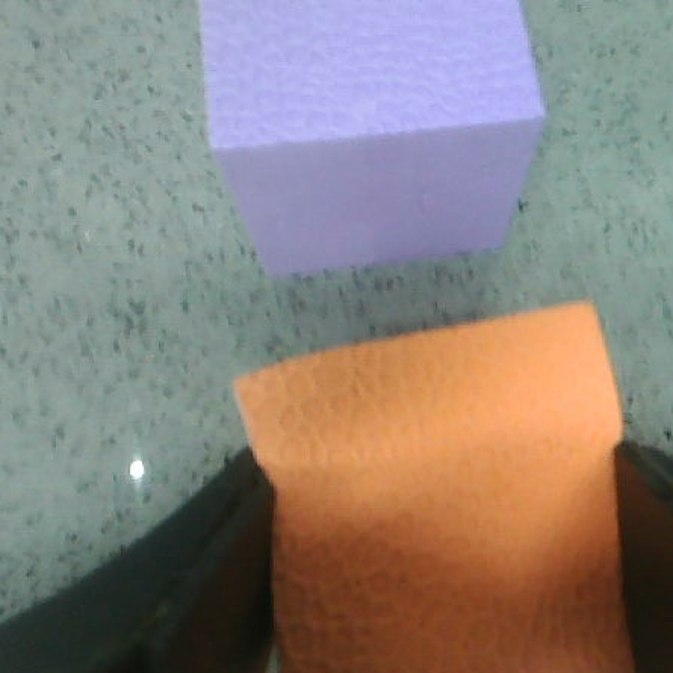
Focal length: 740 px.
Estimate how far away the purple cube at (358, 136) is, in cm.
13.5
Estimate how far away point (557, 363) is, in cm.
11.8
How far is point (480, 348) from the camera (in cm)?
11.7
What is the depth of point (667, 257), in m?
0.193
